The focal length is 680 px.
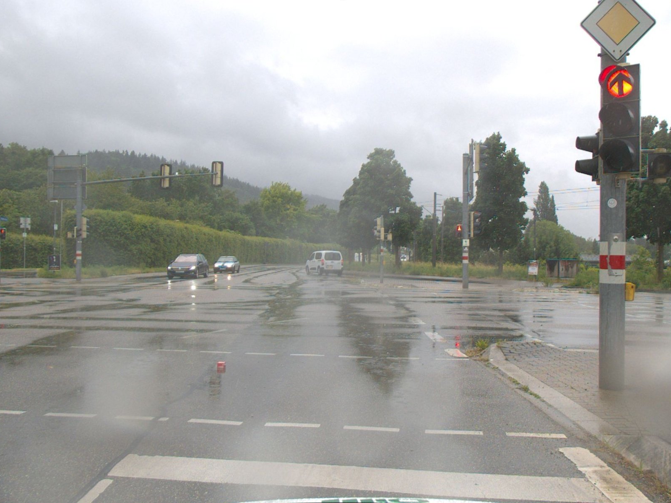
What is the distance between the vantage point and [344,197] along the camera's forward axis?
64426 mm

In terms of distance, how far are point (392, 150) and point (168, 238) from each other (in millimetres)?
19528

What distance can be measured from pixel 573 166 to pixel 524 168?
38106 mm

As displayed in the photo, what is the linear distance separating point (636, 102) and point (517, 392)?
10.7 feet

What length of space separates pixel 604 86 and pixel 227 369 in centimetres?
560

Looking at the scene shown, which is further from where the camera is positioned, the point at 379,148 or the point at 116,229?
the point at 379,148

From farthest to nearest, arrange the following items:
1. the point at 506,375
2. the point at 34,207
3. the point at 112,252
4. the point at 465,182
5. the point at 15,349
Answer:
the point at 34,207 > the point at 112,252 > the point at 465,182 > the point at 15,349 > the point at 506,375

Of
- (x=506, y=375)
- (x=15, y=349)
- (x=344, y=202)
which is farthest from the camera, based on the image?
(x=344, y=202)

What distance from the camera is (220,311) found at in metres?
17.1

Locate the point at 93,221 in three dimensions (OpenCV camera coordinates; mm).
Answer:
(-17086, -1979, 47910)

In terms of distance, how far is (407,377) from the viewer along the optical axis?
27.2ft

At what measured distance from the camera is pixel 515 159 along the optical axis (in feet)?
145

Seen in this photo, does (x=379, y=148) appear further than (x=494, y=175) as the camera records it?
Yes

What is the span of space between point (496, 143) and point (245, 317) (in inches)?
1285

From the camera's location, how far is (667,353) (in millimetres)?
10353

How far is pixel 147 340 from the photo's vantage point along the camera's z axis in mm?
11759

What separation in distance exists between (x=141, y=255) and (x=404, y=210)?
69.4ft

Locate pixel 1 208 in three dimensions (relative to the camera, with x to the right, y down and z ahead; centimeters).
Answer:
(-3843, -470, 7823)

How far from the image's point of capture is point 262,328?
519 inches

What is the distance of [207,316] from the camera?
15.8 m

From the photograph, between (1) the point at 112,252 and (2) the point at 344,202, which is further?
(2) the point at 344,202

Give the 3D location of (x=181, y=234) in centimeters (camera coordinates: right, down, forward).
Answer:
(-1370, -146, 6040)

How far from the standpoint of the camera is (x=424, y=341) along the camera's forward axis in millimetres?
11663
